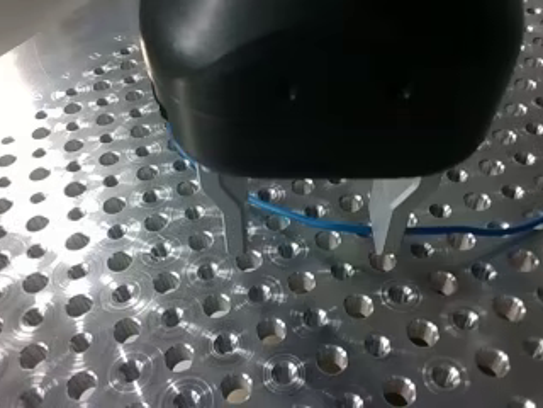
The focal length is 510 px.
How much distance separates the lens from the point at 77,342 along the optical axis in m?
0.159

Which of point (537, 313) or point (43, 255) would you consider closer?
point (537, 313)

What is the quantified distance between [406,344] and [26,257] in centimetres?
13.3

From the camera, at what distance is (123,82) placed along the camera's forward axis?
0.845 feet

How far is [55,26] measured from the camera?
11.95 inches

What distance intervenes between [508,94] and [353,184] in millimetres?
89

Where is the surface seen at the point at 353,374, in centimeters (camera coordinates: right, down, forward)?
(2.3, 4.8, 14.5)

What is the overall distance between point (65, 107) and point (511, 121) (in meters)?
0.199

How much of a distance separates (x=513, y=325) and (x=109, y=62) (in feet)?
0.737

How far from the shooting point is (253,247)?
0.180 meters

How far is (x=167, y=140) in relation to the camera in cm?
22.4

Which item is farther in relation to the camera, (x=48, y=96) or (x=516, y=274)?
(x=48, y=96)

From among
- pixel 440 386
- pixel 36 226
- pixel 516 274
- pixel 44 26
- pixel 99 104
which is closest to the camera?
pixel 440 386

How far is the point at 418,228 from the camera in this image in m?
0.177

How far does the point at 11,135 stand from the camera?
23.4 centimetres

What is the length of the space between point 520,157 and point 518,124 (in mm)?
20

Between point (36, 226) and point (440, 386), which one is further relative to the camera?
point (36, 226)

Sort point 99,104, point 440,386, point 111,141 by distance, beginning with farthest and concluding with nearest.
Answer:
point 99,104 → point 111,141 → point 440,386

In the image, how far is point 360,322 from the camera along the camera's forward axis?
6.14 inches

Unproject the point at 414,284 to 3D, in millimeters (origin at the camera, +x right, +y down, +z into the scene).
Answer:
(46, 26, 164)

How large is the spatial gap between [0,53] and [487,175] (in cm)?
25.7

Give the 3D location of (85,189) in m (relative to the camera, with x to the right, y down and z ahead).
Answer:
(-0.074, -0.006, 0.206)

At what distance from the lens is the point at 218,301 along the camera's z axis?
0.542 ft
